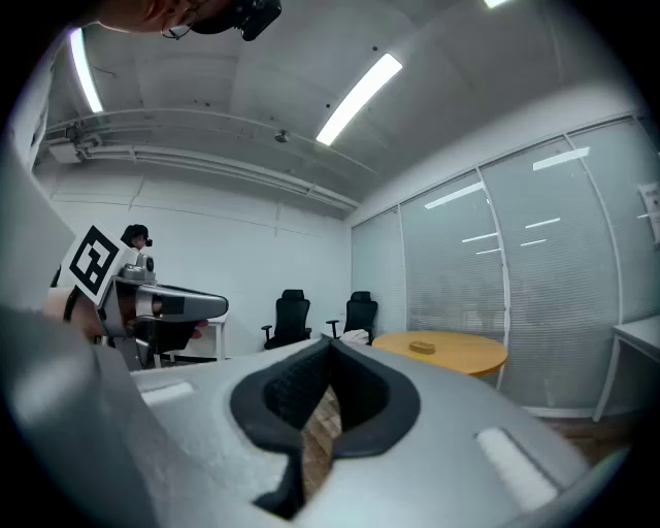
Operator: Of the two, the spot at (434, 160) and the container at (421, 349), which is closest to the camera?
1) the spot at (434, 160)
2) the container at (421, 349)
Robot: 2
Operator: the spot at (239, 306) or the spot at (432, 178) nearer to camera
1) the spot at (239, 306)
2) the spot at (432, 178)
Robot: 2
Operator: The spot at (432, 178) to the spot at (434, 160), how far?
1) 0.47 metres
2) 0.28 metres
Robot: 2
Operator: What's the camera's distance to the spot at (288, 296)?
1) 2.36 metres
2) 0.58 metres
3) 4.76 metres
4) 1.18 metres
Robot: 1
